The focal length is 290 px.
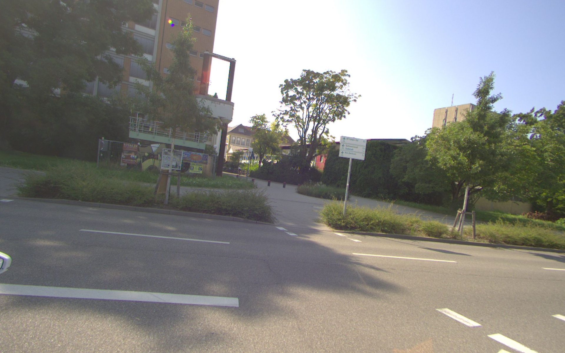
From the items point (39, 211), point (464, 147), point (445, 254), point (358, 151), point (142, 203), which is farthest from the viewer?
point (464, 147)

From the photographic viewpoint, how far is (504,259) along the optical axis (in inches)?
358

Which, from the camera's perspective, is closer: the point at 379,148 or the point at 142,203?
the point at 142,203

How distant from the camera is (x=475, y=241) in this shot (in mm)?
11634

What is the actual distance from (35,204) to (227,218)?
524 centimetres

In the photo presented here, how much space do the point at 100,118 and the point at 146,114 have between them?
13454mm

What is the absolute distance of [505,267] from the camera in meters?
7.83

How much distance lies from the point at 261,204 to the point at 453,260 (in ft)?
19.8

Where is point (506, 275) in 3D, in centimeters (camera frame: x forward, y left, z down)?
(696, -533, 209)

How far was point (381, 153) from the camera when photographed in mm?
30006

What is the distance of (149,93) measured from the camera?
1034 centimetres

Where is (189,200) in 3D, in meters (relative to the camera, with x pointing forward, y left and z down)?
(9.51, 3.08, 0.52)

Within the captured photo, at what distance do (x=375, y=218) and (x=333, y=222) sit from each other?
1.70 m

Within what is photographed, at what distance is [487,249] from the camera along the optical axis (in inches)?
420

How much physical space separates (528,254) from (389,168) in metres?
19.5

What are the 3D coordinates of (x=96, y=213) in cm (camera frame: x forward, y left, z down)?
(775, 501, 75)

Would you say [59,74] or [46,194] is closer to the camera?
[46,194]

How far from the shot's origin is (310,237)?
8355mm

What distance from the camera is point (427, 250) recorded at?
880 centimetres

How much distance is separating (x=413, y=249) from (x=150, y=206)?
27.4ft

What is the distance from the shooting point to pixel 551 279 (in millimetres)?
7126

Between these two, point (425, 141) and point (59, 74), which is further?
point (425, 141)

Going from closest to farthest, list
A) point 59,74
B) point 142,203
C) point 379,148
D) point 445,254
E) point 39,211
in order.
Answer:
point 39,211, point 445,254, point 142,203, point 59,74, point 379,148
